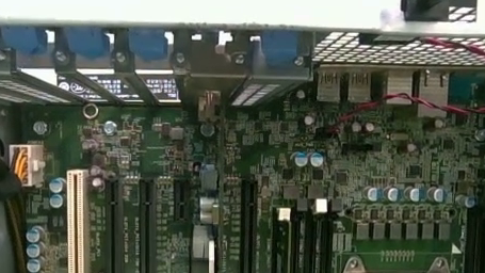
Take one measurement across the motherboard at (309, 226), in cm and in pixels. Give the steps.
Actual size ≈ 27.4 cm
Edge pixels: (28, 222), (467, 229)
Apparent size = √((467 - 28)² + (229 - 222)²) = 439 px
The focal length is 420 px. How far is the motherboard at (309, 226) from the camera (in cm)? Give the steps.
Distance from the camera = focal length × actual size / apparent size = 420 × 27.4 / 439 = 26.2 cm
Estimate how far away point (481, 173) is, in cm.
26.1
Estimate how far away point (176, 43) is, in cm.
14.1
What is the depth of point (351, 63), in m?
0.219
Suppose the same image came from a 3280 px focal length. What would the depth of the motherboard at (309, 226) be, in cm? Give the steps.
Distance from the camera = focal length × actual size / apparent size = 3280 × 27.4 / 439 = 204.7 cm
